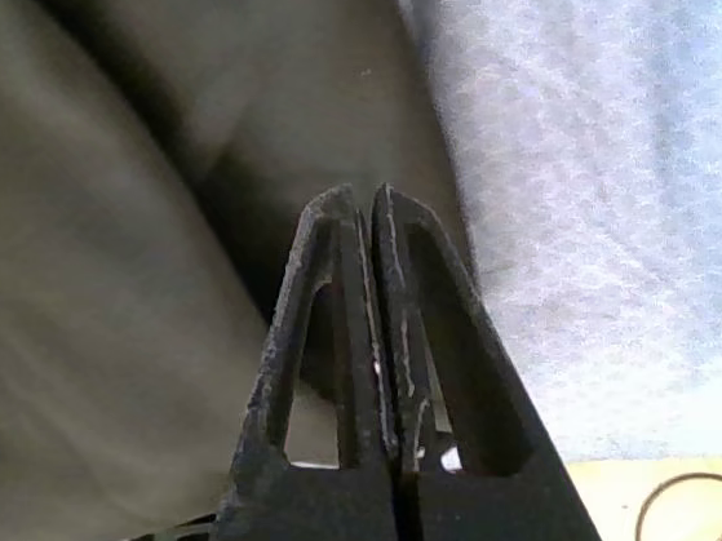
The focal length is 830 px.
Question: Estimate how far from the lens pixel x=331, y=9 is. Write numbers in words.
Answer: Twenty centimetres

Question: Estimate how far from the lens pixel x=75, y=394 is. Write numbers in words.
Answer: Twenty-five centimetres

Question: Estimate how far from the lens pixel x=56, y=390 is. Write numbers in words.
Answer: Twenty-five centimetres

